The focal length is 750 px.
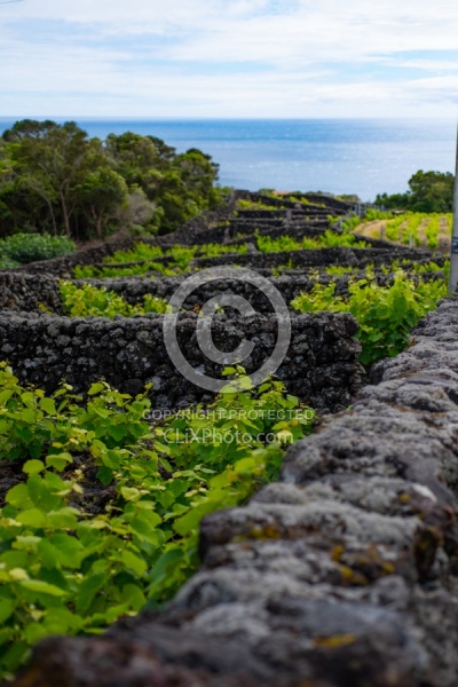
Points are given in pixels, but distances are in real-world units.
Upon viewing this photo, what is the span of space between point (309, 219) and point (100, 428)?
37145mm

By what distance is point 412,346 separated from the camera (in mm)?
5953

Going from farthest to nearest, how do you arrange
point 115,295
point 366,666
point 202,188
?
point 202,188 > point 115,295 > point 366,666

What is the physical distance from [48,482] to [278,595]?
2.27 metres

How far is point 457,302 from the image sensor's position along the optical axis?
830 cm

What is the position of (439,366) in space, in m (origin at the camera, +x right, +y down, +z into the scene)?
(1.32, 0.15, 4.73)

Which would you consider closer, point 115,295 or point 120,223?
point 115,295

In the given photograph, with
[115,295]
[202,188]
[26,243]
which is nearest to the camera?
[115,295]

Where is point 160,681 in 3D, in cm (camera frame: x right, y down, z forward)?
(-14, 71, 158)

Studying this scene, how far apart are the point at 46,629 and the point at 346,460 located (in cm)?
128

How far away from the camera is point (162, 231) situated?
48312 millimetres

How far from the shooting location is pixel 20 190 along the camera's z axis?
4175 cm

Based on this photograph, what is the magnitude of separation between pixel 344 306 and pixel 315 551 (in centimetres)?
770

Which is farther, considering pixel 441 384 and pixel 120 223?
pixel 120 223

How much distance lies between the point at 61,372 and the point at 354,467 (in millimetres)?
6612

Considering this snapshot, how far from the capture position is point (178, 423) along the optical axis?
6.62m

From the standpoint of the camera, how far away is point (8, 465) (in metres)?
6.39

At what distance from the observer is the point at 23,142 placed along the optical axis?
42.6 m

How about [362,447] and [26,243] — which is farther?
[26,243]

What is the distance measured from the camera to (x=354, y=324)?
8.34 metres

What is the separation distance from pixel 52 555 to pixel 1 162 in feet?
139

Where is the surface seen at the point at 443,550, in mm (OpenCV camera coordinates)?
(724, 697, 2543)

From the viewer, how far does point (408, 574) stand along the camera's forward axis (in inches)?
86.8
